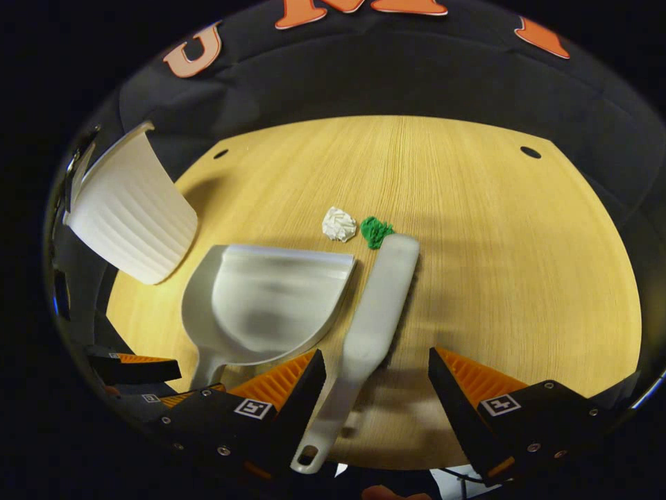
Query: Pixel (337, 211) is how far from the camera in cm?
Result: 26.9
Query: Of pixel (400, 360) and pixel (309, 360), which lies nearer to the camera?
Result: pixel (309, 360)
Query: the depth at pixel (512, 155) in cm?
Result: 30.5
